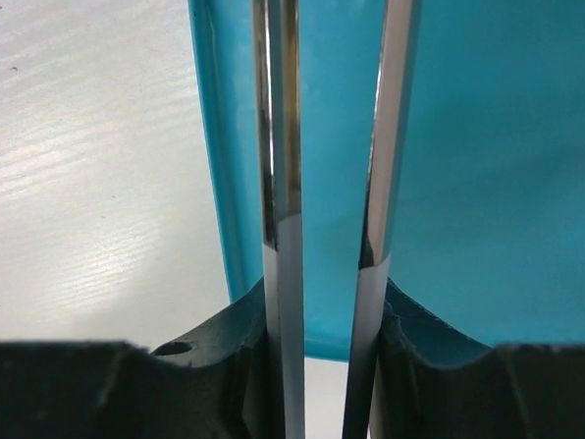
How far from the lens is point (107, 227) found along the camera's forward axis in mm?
200

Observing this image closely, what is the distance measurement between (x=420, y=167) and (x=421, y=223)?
0.026 m

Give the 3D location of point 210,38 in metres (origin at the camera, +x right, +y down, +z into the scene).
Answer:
(-0.026, -0.058, 0.138)

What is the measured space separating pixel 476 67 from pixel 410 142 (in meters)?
0.033

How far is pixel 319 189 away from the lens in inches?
6.59

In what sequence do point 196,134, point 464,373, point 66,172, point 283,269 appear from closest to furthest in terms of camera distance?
point 464,373 < point 283,269 < point 196,134 < point 66,172

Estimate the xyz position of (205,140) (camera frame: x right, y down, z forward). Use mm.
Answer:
(-30, -28, 154)

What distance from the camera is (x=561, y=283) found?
0.176m

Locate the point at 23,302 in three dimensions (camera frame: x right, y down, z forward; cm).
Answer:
(-14.7, 4.6, 24.5)

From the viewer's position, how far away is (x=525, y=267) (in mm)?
174

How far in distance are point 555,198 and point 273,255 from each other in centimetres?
12.6

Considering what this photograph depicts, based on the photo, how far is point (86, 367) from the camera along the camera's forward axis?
3.5cm

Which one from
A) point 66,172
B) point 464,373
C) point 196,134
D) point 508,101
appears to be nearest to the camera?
point 464,373

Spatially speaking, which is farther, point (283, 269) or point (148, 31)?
point (148, 31)

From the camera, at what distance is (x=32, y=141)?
0.585 ft

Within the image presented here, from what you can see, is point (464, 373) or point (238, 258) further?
point (238, 258)

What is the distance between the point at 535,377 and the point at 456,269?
15.9cm

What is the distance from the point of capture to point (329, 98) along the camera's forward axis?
14.5 cm

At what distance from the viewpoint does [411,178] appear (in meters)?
0.158

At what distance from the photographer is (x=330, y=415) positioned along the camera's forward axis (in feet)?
0.889

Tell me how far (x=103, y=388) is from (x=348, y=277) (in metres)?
0.166

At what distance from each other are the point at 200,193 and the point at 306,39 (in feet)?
0.256
